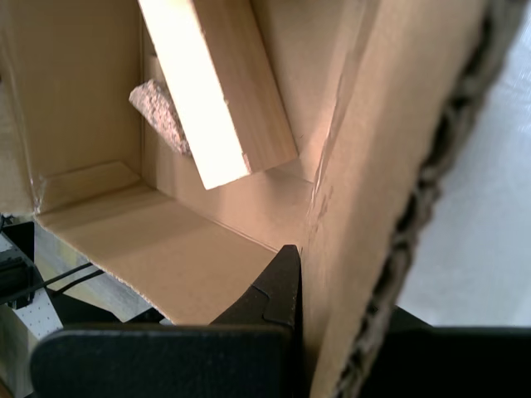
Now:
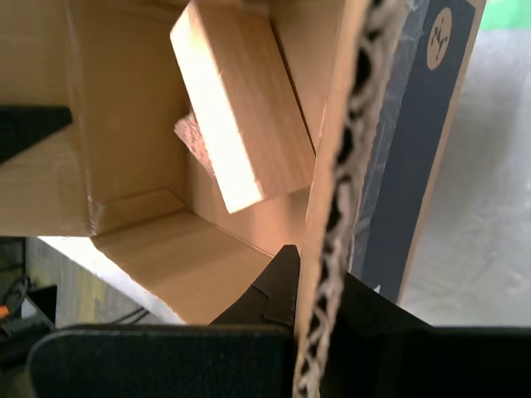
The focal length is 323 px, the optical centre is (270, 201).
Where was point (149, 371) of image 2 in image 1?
on the gripper
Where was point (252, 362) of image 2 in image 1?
on the gripper
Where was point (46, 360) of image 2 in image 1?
on the gripper
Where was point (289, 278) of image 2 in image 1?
on the gripper
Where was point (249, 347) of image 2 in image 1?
on the gripper
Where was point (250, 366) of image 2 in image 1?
on the gripper
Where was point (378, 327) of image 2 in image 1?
on the gripper
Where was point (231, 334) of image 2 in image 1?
on the gripper
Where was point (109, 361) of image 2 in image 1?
on the gripper
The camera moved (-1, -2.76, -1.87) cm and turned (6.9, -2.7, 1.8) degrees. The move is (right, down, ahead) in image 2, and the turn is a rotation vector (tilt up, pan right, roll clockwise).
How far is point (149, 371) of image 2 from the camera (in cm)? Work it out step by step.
In image 1: it moves with the camera, so can't triangulate
Estimated depth ≈ 3.5 cm
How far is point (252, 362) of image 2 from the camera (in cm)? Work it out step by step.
In image 1: it moves with the camera, so can't triangulate
Estimated depth ≈ 3.5 cm
